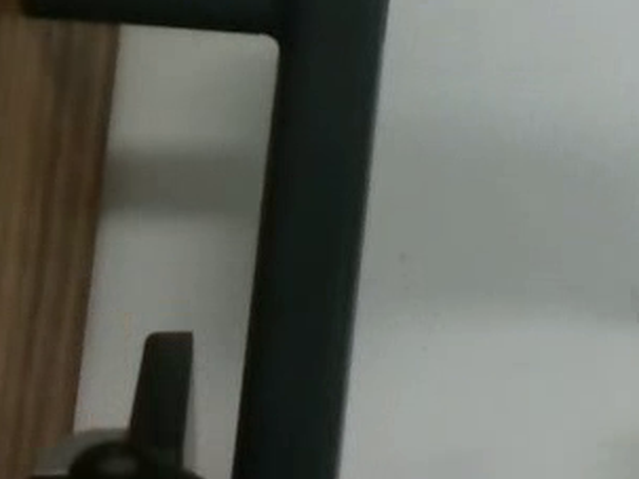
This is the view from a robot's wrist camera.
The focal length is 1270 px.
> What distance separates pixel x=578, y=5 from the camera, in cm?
25.1 centimeters
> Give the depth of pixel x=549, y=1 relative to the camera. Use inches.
9.9 inches
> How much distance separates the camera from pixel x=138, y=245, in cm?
26.6 centimeters
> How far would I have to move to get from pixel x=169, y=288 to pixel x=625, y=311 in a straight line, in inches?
3.6 inches
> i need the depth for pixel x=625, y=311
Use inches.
9.8 inches
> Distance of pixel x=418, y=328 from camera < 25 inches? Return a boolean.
true
